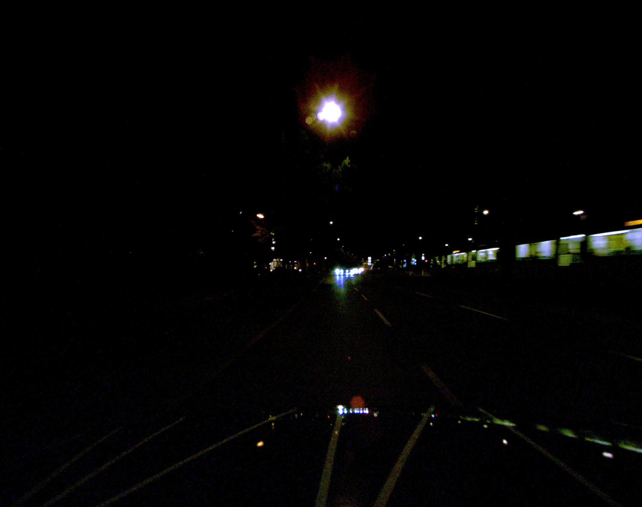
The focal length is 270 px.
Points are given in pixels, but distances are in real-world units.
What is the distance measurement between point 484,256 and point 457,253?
4920 mm

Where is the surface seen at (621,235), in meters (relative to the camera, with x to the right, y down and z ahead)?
(15.26, -0.89, 12.09)

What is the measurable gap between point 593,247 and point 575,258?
40.3 inches

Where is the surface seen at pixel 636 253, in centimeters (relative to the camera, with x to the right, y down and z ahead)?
(1293, 0, 964)

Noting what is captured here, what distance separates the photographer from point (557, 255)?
16.4m

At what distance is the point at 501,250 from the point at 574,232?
6.47 metres

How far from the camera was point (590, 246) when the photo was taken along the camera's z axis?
11735 millimetres

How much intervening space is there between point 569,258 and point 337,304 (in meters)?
12.7

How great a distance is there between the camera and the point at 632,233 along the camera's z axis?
1126cm

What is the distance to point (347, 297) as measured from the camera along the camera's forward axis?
15.7 meters

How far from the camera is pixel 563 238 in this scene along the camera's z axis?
13353 millimetres

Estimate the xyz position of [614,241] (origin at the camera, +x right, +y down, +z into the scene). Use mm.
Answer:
(15805, -611, 12807)

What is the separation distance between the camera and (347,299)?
48.6 ft

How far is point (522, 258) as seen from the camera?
16875 mm

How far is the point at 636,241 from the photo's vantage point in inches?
381

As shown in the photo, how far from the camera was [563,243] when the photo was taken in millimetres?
13344
